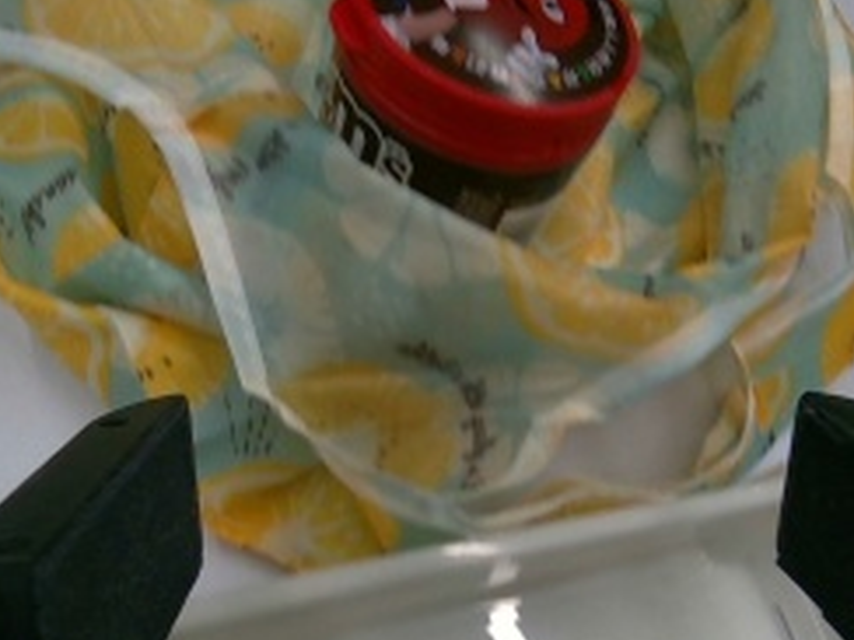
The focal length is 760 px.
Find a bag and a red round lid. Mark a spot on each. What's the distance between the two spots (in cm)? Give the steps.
Bag: at (393, 351), depth ≈ 15.7 cm
Red round lid: at (488, 47), depth ≈ 14.8 cm
Offset in the image plane ≈ 6.2 cm
Depth offset = 15.7 - 14.8 = 0.9 cm
Distance = √(offset in the image plane² + depth offset²) = √(6.2² + 0.9²) = 6.3 cm
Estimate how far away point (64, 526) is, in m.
0.065
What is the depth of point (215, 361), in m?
0.158
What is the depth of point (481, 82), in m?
0.145
